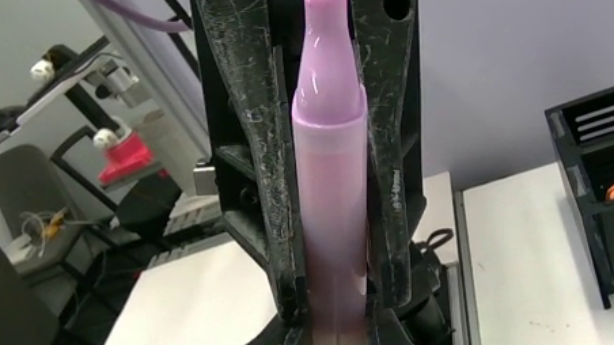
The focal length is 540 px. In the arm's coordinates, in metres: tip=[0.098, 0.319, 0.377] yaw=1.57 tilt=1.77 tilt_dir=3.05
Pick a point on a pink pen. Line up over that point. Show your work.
Pink pen: at (329, 105)
Spot straight below the gripper: (339, 305)
Offset right in the picture ≈ 0.027 m
Offset up in the picture ≈ -0.015 m (measured in the arm's xy plane; from this camera angle, the point appears above the landing spot)
Picture right, in the arm's axes = (cos(yaw), sin(yaw)) = (cos(1.57), sin(1.57)) = (0.001, 1.000)
Picture up, in the arm's axes = (-sin(yaw), cos(yaw)) = (-1.000, 0.001)
Move = offset right * picture right + offset up * picture up = 0.027 * (0.001, 1.000) + (-0.015) * (-1.000, 0.001) = (0.015, 0.027) m
Goal = tip + move = (0.098, 0.319) + (0.015, 0.027) = (0.113, 0.346) m
Length of the move = sqrt(0.015^2 + 0.027^2) = 0.031 m
Lined up already (within 0.02 m)? 0.031 >= 0.02, so no
